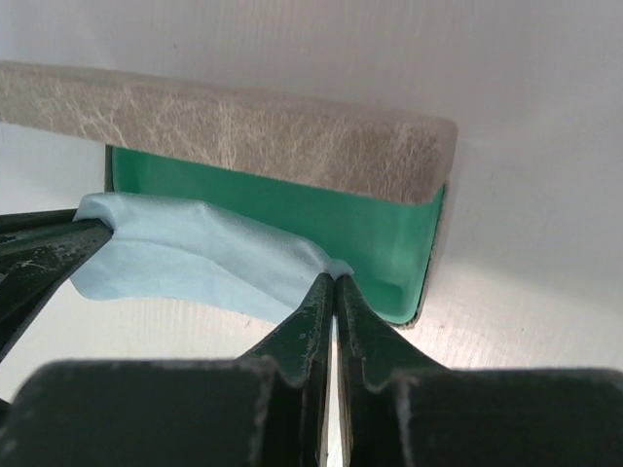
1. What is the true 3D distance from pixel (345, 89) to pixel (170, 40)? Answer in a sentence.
The segment joining pixel (345, 89) and pixel (170, 40) has a length of 9.0 cm.
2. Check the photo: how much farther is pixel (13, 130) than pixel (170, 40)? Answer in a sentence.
The depth of pixel (13, 130) exceeds that of pixel (170, 40) by 5.3 cm.
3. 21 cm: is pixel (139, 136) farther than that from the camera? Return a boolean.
false
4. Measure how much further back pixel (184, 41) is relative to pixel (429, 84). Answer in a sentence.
The depth gap between pixel (429, 84) and the farther pixel (184, 41) is 3.8 cm.
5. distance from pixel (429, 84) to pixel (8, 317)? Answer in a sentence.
The distance of pixel (429, 84) from pixel (8, 317) is about 18.8 cm.
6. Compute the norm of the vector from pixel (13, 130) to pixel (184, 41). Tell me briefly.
Straight-line distance, pixel (13, 130) to pixel (184, 41): 13.0 cm.
